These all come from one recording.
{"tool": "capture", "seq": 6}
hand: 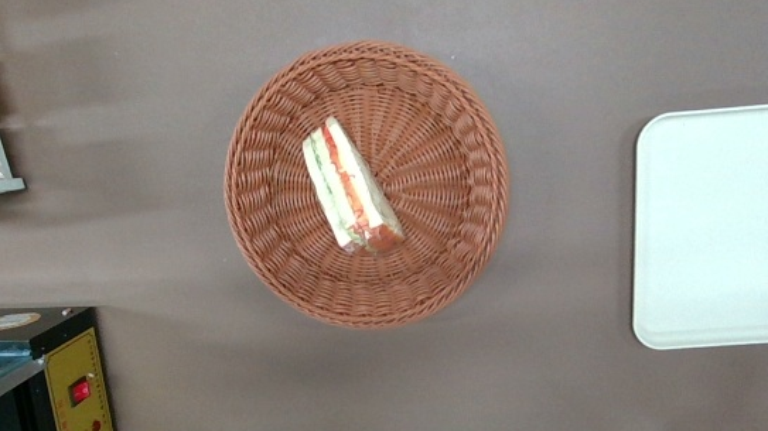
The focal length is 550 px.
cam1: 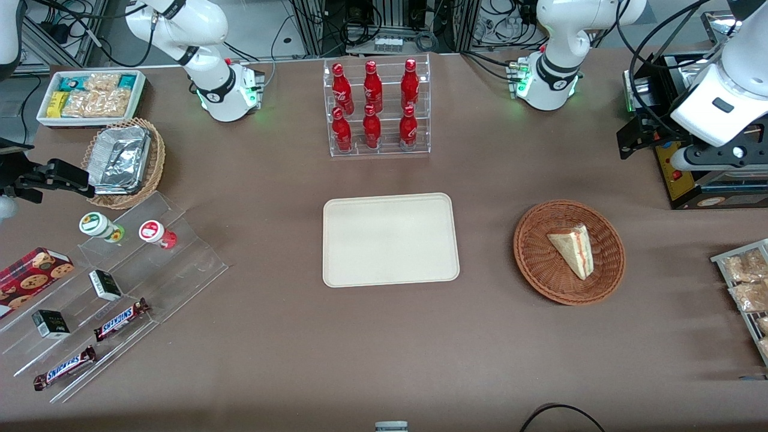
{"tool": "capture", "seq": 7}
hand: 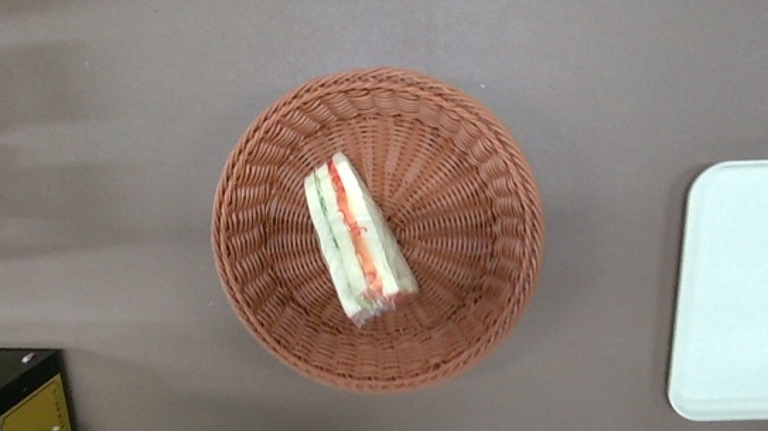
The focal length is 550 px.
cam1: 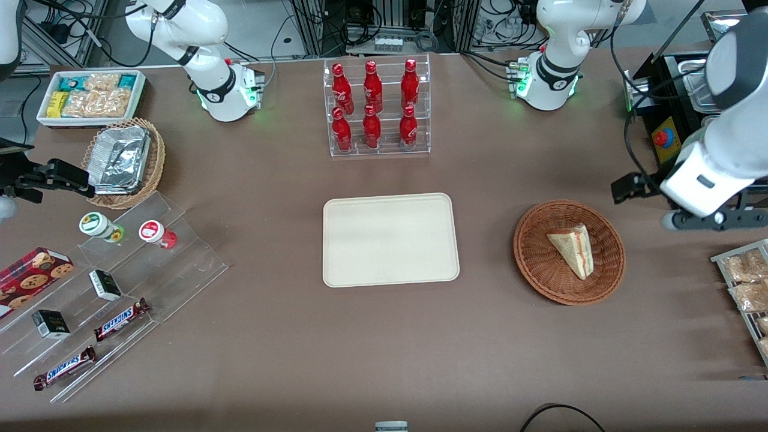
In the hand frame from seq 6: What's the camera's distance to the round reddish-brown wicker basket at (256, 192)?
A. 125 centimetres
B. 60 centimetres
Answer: B
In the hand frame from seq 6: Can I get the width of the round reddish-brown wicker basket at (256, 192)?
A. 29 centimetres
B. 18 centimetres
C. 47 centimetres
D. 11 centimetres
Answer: A
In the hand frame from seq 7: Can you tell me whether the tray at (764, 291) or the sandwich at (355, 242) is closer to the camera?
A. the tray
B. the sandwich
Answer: B
